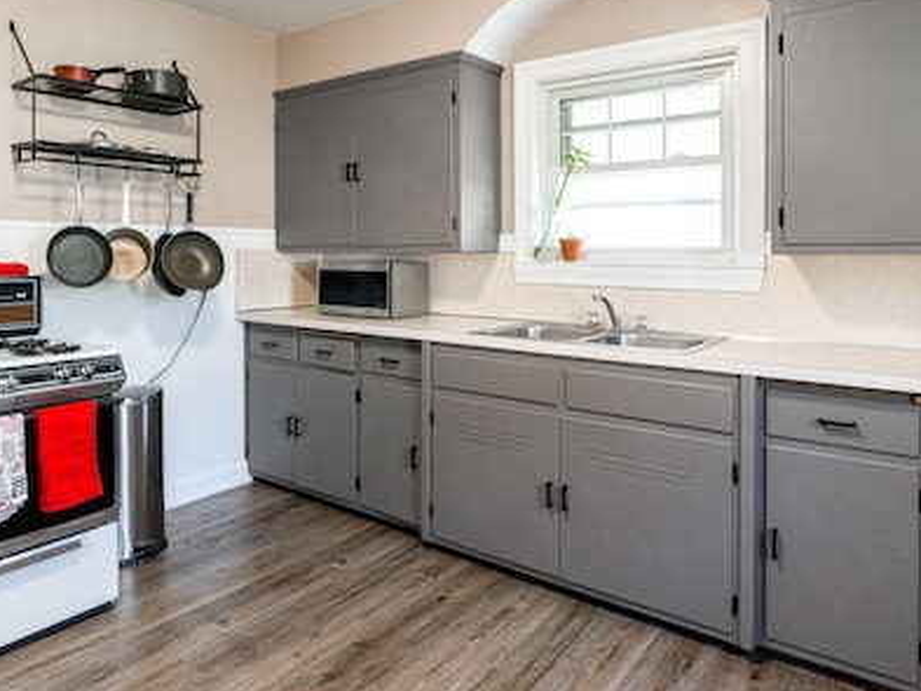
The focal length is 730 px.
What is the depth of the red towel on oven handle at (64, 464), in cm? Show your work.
Edges: (65, 403), (72, 509)
Actual span ≈ 35.3 cm
Apparent span = √((72 − 65)² + (509 − 403)²) = 106 px
Depth = focal length × actual span ÷ apparent span = 730 × 35.3 ÷ 106 = 243.1 cm
